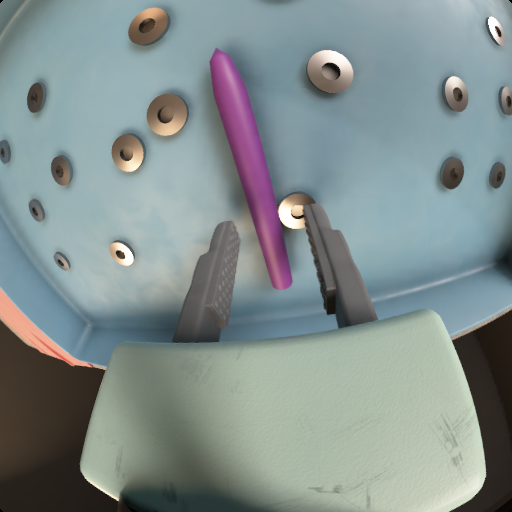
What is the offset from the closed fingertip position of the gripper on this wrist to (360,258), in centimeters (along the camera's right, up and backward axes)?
(7.2, -2.8, -2.2)

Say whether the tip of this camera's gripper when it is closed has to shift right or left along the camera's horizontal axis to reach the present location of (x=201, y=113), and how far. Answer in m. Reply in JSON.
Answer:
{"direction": "left", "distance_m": 0.037}

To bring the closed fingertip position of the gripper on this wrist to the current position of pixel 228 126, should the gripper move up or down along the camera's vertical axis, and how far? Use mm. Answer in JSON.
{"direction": "up", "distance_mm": 34}

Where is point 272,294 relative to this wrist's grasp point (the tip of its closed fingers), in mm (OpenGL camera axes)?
(6, -59, -50)

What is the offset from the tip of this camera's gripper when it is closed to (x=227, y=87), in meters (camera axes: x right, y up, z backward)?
(-0.021, 0.048, 0.057)

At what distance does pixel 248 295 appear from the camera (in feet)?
0.605

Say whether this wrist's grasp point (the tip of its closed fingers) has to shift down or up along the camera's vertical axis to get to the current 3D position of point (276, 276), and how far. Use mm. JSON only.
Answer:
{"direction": "down", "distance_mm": 40}

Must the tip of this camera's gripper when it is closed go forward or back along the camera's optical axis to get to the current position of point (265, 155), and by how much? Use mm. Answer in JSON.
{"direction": "back", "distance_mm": 21}

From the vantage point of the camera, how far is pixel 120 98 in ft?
0.277

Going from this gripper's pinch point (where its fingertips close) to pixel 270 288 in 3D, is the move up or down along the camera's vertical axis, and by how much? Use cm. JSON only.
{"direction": "down", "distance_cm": 5.3}

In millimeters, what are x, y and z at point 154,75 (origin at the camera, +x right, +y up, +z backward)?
(-55, 97, -79)

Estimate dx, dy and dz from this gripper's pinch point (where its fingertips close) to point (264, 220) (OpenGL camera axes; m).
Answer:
(-0.004, -0.007, 0.013)

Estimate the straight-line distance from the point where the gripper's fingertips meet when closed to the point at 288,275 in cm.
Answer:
4.6

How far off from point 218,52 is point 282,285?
14.6 centimetres

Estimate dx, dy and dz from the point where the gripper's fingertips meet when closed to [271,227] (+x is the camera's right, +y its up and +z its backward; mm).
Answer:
(0, -10, 10)

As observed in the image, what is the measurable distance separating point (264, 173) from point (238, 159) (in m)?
0.015

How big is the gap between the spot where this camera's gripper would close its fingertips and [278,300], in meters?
0.087

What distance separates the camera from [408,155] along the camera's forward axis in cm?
10.1

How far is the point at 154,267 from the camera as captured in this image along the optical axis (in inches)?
6.60
